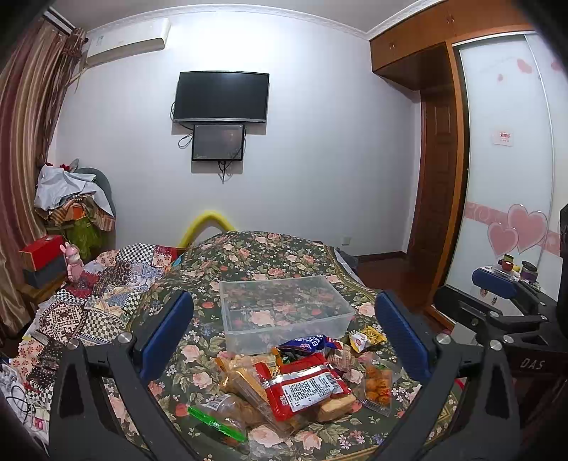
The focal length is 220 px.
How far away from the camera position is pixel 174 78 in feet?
4.213

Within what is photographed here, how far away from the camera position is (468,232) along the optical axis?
100.4cm

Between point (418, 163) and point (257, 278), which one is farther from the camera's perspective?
point (418, 163)

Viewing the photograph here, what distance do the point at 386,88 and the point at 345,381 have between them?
2464 millimetres

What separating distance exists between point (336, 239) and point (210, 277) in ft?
5.305

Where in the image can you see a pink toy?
(73, 261)

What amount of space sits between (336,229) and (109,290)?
1873 mm

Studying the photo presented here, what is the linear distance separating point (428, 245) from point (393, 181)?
2.552ft

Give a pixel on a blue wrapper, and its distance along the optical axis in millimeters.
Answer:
(307,344), 316 millimeters

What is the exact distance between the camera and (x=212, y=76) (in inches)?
51.69

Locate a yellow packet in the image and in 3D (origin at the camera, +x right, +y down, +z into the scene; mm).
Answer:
(367, 337), at (174, 227, 393)

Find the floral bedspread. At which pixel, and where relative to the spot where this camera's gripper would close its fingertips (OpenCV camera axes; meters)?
(256, 255), offset (-0.114, 0.072, 0.728)

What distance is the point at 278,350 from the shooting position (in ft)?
1.090

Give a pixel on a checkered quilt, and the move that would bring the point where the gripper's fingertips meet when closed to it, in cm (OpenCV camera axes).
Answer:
(107, 284), offset (-81.5, 21.9, 59.9)

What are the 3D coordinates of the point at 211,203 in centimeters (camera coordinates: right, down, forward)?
(-59.0, -20.6, 167.7)

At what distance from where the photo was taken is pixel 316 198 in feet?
6.244

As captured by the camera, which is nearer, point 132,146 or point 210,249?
point 210,249

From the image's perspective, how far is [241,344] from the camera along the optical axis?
0.332m

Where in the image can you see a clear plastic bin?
(284, 312)

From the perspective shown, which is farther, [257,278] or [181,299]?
[257,278]

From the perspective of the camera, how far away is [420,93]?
179.2 cm

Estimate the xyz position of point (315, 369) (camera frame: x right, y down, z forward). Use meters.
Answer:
(0.044, 0.200, 0.262)

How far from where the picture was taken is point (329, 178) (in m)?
1.879
